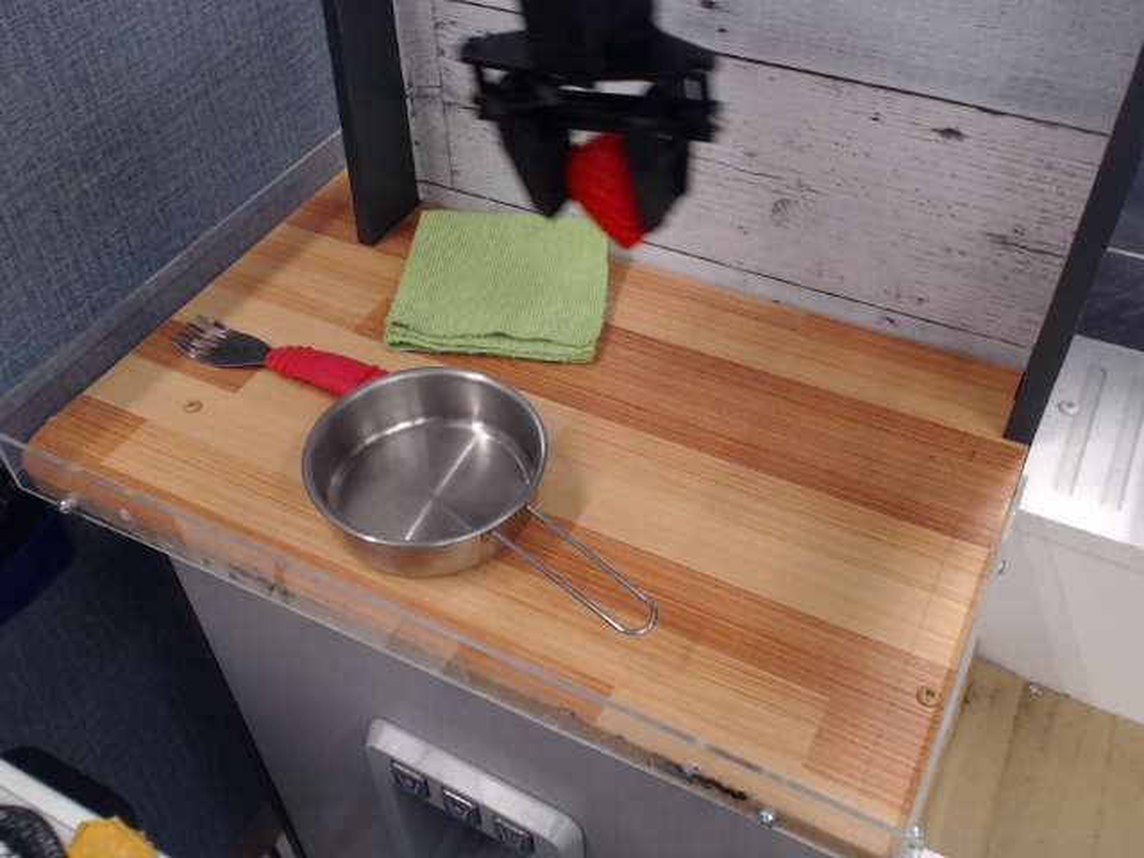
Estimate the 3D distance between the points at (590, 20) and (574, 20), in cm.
0.5
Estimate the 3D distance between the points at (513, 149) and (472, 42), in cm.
4.2
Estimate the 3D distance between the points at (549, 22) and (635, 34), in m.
0.036
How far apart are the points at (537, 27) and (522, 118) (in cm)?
3.9
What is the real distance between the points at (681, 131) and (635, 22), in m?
0.043
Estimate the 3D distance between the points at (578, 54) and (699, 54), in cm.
4.1
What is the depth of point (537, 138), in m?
0.411
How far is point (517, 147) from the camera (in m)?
0.411
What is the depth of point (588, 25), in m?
0.359
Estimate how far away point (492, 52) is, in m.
0.397
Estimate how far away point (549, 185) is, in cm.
42.7
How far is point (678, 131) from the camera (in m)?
0.382
